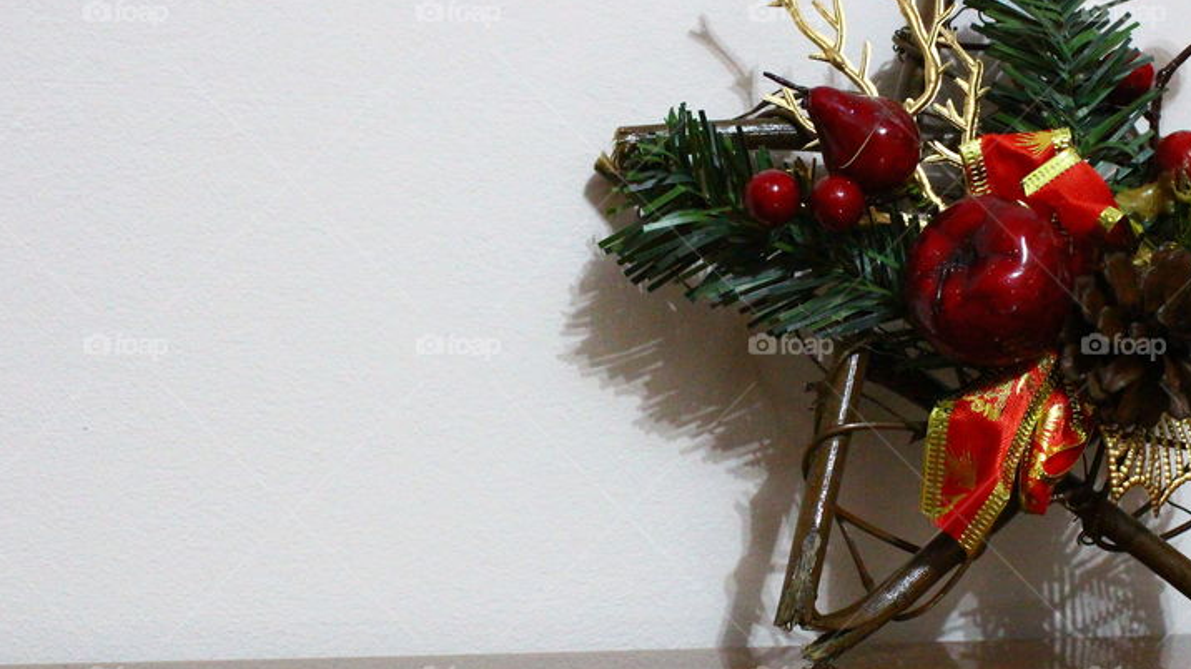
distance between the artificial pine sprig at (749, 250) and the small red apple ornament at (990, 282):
7 cm.
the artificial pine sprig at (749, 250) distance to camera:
56 cm.
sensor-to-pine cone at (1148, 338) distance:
52 cm.
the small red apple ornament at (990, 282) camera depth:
52 cm.
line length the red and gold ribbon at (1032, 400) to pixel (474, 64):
17 cm.
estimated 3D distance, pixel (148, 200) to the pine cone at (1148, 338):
25 cm.
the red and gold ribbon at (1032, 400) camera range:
53 cm.
